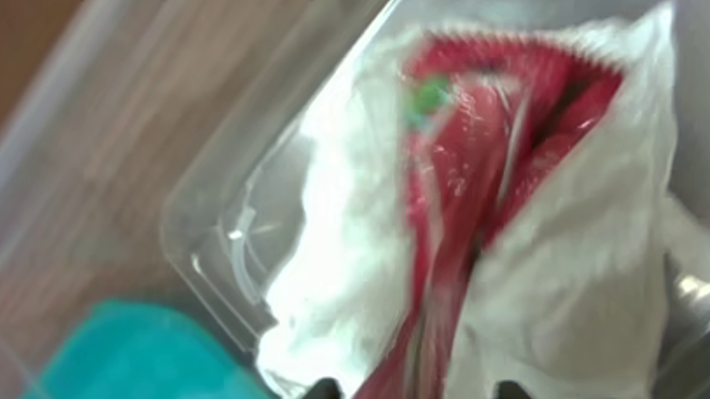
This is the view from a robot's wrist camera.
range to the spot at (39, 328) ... 27.7 cm
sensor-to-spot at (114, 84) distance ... 26.3 cm
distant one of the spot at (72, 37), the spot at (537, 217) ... The spot at (72, 37)
